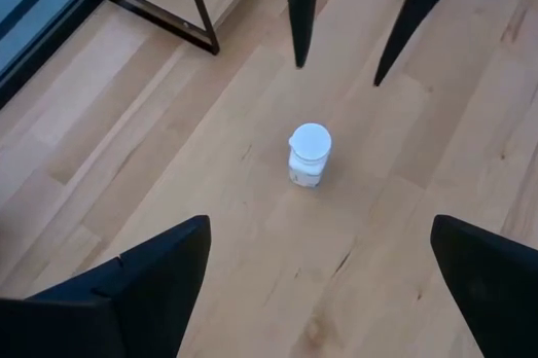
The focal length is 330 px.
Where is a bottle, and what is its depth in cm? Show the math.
Position in the image: (309, 154)
Edge pixels: (289, 154), (328, 154)
Size in pixels = 328 − 289 = 39 px
True size ≈ 3.9 cm
Distance = focal length × true size ÷ size in pixels = 330 × 3.9 ÷ 39 = 33.0 cm
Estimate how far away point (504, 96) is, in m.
0.427
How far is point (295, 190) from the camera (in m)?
0.398
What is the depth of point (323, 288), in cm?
36.5
